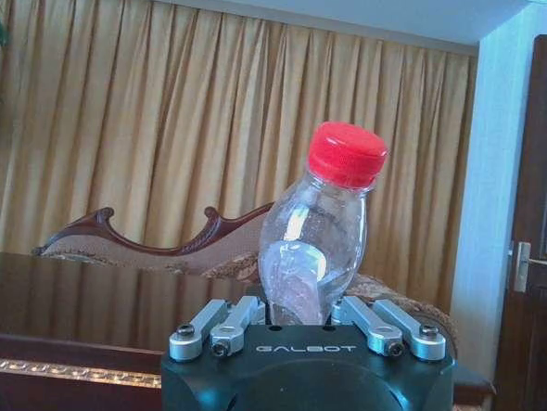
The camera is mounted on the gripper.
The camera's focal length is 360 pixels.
> Tell me the distance from the camera to pixel 80,143.
2.47 m
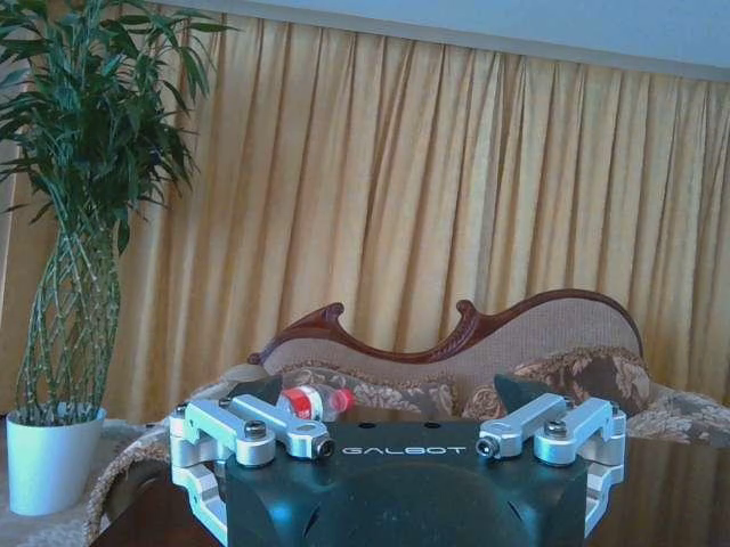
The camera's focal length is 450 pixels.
> Tell me the distance from the camera to pixel 551,21.
2.03 m
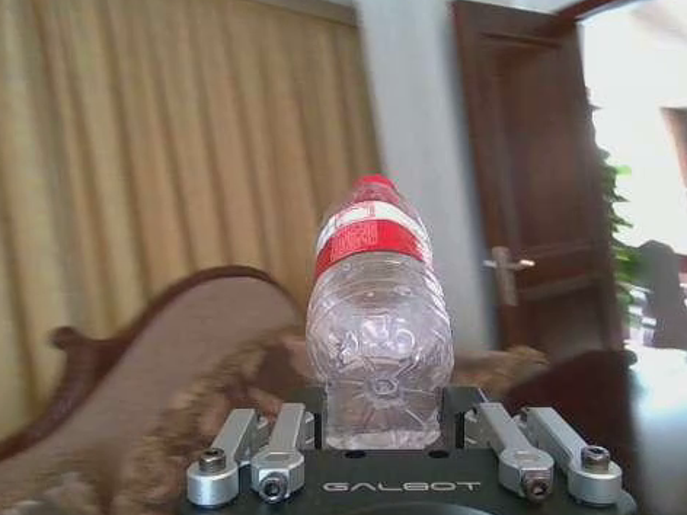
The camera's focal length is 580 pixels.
> Tell me the distance from the camera to pixel 169,70.
2.48 m
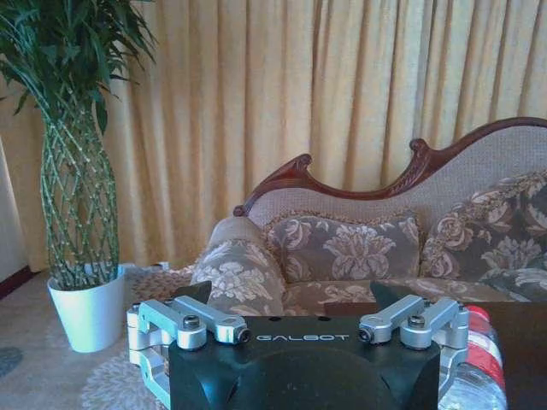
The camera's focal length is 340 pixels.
> Tell me the distance from the camera to pixel 138,165.
2.09 m
